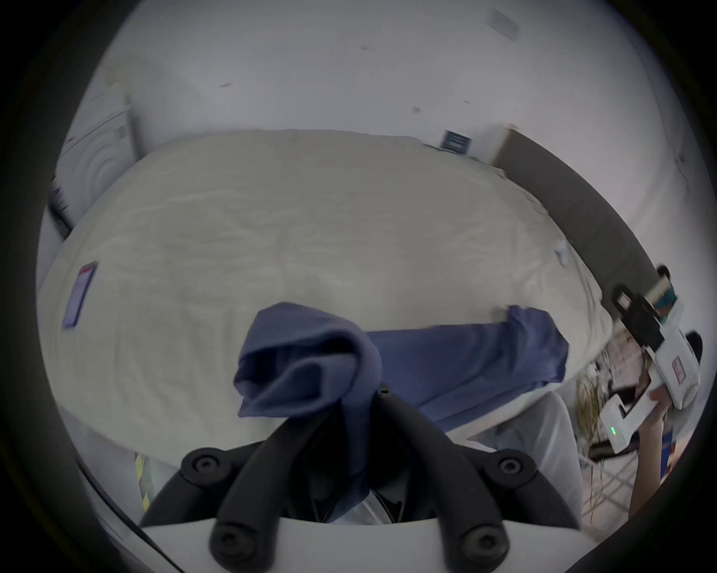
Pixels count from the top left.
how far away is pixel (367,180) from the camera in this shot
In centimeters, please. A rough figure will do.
54 cm or so.
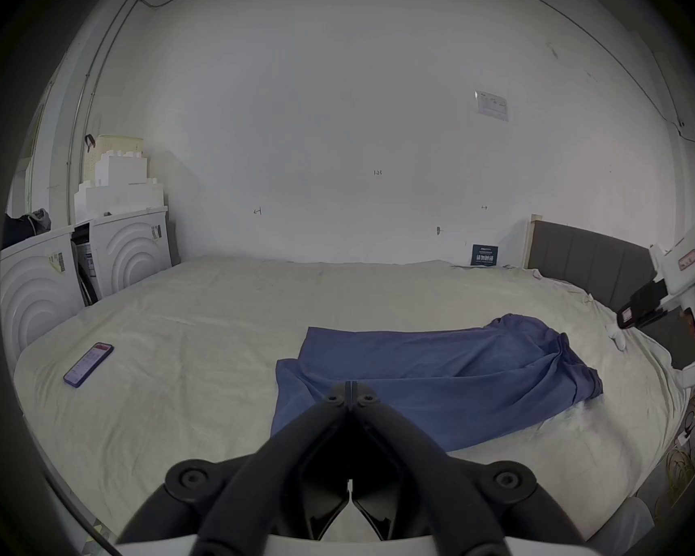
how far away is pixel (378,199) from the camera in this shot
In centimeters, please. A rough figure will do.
113 cm or so.
